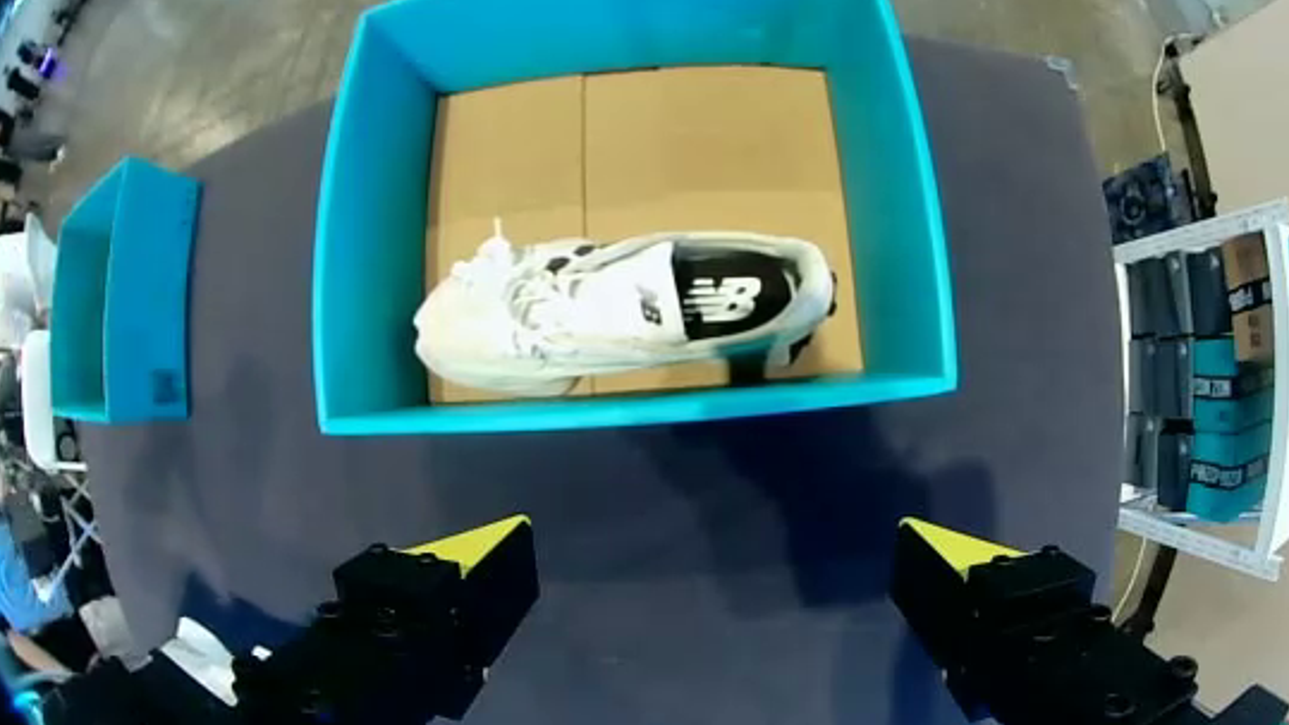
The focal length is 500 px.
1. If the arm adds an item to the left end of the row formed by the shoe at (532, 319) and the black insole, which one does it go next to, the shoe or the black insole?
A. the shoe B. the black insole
A. the shoe
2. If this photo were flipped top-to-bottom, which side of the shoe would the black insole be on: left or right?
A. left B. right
B. right
